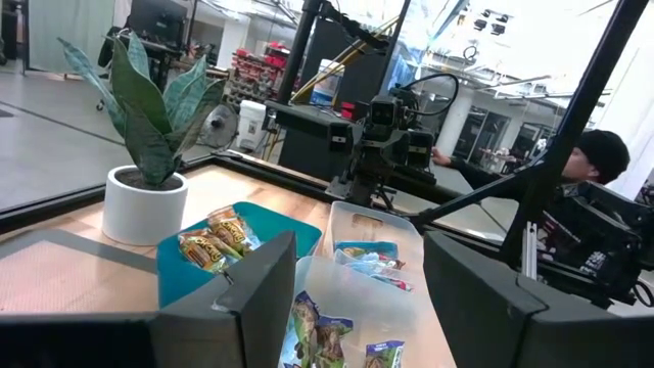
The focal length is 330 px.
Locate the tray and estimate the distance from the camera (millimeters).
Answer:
(229, 244), 390 millimeters

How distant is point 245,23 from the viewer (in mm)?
3618

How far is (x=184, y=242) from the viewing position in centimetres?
34.9

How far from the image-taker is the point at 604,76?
610mm

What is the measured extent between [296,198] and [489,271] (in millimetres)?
702

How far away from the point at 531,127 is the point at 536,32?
3.254 feet

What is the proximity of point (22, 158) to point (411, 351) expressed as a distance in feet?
9.001

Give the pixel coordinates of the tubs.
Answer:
(346, 296)

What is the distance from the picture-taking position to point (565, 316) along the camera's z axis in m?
0.056

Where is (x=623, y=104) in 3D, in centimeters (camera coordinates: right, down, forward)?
(222.4, -62.5, 247.7)

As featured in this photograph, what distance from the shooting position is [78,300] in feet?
0.901

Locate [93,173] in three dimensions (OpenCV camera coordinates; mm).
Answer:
(-1575, -94, 2184)

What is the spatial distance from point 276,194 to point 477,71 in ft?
11.820

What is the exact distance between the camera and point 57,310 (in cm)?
26.4

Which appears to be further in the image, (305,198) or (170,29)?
(170,29)

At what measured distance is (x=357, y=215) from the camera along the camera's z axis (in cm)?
60.1

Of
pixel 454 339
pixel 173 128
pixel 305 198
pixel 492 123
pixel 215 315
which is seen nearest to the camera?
pixel 215 315

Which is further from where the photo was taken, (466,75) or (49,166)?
(466,75)

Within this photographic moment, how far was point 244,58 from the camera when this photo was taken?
11.024 feet
